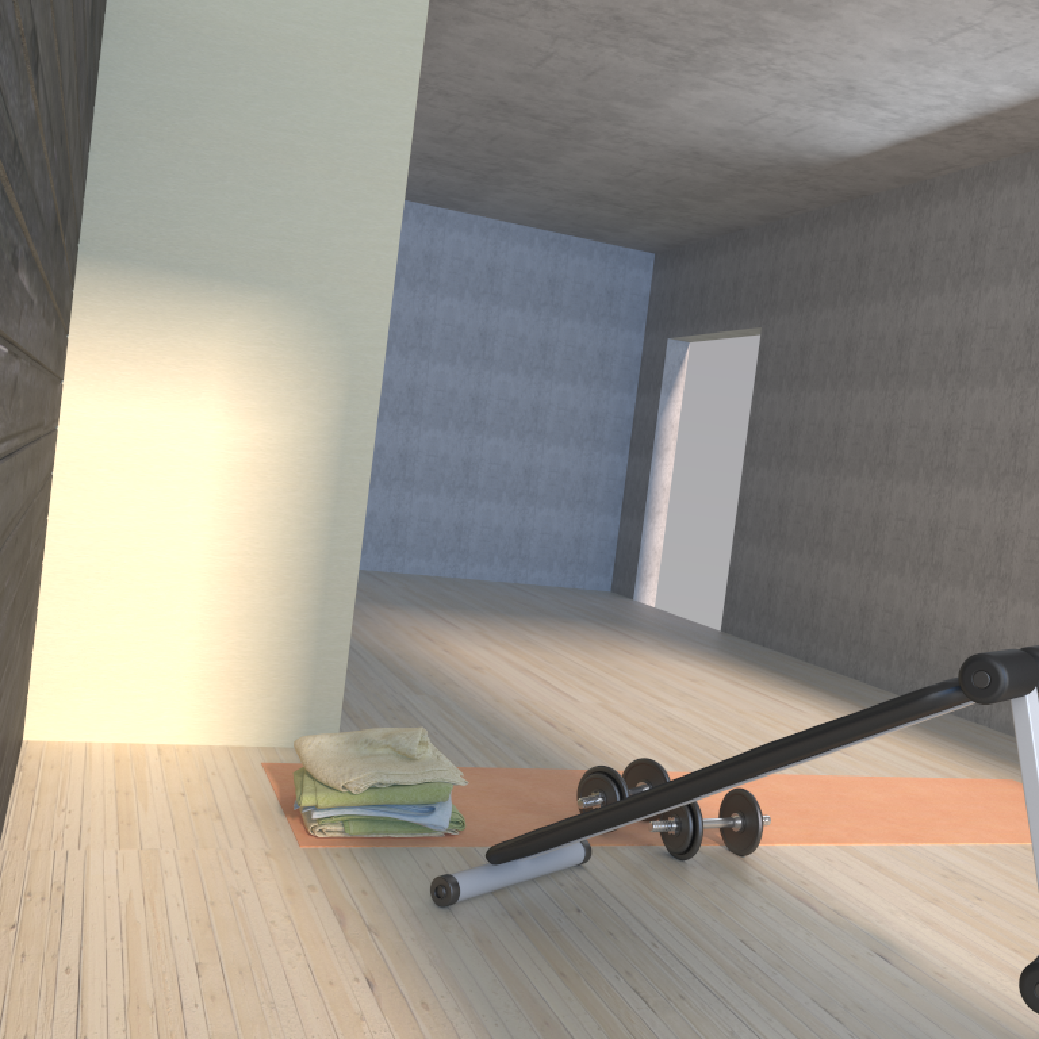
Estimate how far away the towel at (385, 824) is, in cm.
309.0
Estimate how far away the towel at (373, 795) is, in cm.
304.6
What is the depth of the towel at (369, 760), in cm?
306.9
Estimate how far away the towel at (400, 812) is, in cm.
306.6
